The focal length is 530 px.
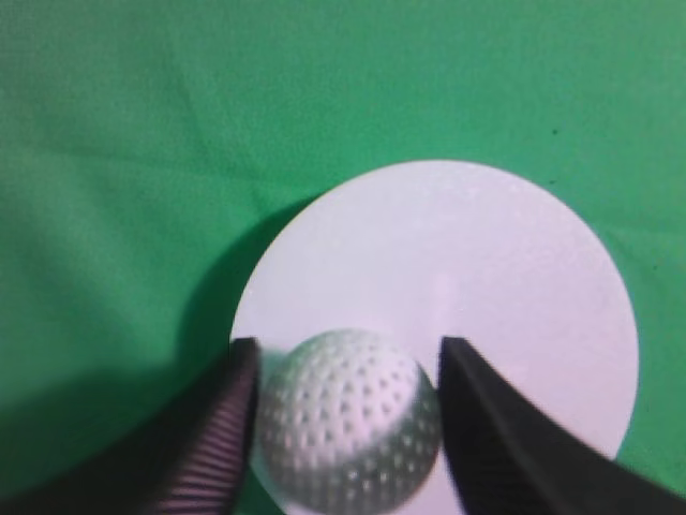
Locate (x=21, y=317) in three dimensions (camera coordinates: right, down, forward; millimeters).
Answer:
(-110, 27, 183)

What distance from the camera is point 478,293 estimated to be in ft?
0.53

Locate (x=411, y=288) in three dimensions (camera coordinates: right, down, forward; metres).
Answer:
(0.021, 0.015, 0.162)

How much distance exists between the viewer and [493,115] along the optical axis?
16.9 cm

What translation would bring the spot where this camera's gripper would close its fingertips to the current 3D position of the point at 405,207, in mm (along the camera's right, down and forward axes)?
(17, -41, 39)

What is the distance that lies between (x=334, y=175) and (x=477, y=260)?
53 mm

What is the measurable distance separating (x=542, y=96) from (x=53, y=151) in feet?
0.54

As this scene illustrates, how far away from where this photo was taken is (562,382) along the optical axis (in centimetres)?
16.0

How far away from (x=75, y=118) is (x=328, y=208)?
9.6 cm

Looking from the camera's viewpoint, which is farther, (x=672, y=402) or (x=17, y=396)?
(x=17, y=396)

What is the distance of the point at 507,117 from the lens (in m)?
0.17

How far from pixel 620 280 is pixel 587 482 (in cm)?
10.6

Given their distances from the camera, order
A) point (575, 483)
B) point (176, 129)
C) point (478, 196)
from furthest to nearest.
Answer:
point (176, 129), point (478, 196), point (575, 483)

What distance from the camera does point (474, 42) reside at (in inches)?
6.71

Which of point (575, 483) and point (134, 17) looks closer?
point (575, 483)

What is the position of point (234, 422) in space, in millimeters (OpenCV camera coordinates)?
(-17, 29, 85)

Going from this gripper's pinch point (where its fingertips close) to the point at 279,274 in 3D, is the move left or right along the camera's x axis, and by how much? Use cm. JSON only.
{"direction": "left", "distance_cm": 2.2}

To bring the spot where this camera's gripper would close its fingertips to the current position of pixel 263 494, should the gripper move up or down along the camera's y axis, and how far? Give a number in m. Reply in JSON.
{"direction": "down", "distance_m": 0.051}

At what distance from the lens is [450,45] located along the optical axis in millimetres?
171

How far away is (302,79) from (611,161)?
0.333 feet

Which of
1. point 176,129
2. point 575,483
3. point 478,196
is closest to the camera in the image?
point 575,483

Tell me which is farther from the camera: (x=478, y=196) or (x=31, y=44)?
(x=31, y=44)

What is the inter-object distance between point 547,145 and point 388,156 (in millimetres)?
50

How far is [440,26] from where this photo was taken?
17.2 cm

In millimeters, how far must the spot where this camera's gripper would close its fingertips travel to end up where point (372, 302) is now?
44

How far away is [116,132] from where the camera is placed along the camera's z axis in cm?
18.2

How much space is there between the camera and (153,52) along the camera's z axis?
7.13 inches
